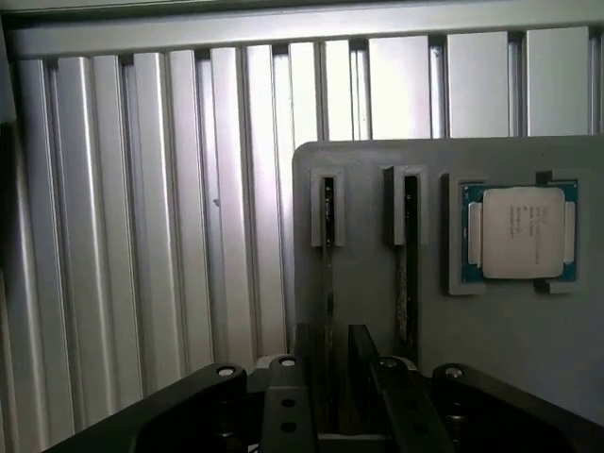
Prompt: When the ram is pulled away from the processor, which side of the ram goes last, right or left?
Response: right

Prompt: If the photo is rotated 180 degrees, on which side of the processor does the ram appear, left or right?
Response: right

